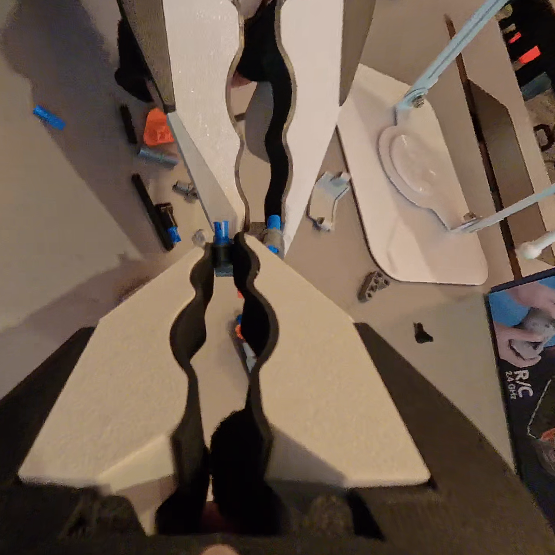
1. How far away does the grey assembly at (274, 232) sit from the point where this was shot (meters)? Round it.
0.16 meters
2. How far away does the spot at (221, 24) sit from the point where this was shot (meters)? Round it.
0.14 meters
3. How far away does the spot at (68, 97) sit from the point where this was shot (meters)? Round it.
0.22 meters
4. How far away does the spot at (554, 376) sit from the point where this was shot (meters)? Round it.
0.36 meters
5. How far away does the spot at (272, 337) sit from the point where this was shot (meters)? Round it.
0.09 meters
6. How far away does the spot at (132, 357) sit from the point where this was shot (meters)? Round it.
0.08 meters
